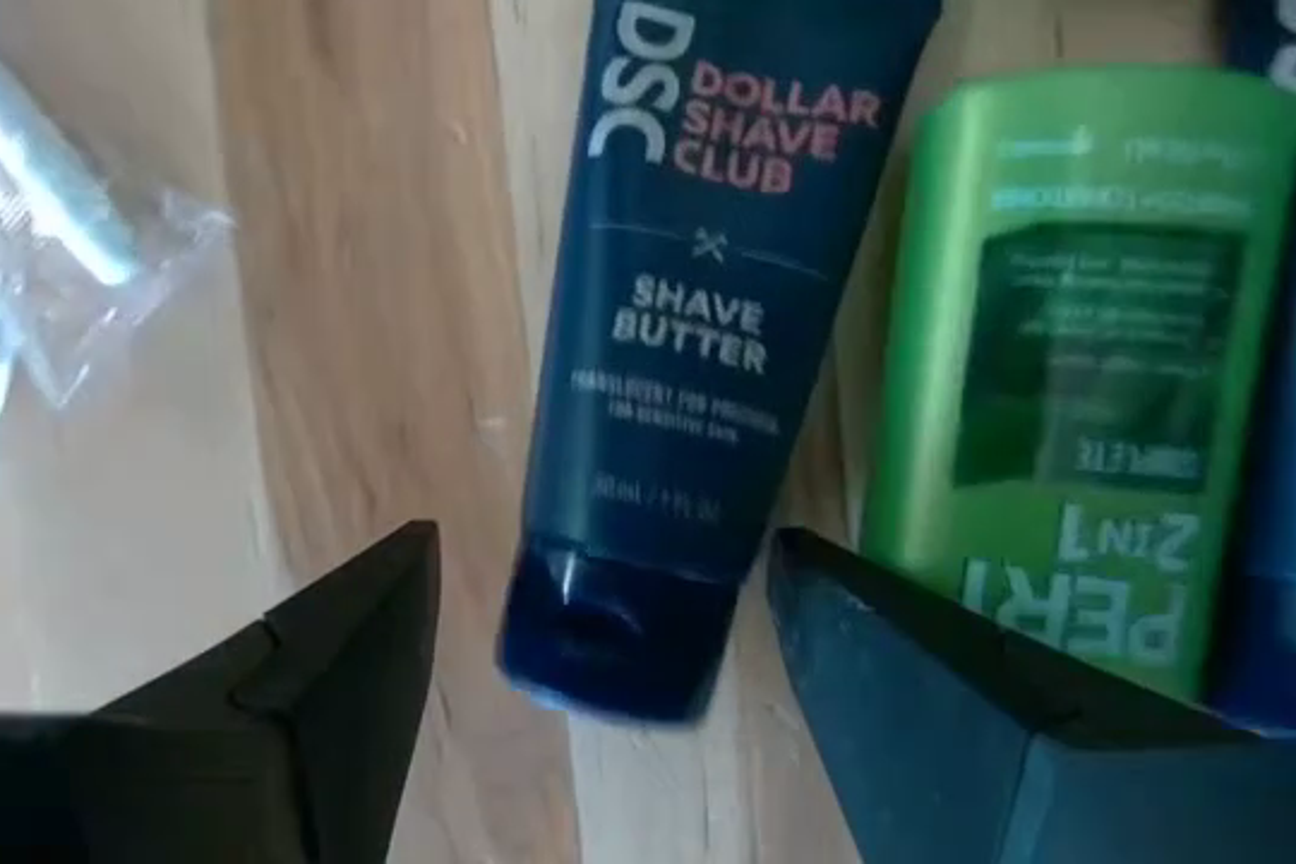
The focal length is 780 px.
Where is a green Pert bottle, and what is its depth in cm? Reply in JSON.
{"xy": [1102, 178], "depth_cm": 8.0}
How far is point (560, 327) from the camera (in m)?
0.095
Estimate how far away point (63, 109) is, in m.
0.120
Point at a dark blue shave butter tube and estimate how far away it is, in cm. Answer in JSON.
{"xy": [747, 92], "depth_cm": 9.6}
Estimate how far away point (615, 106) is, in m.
0.097
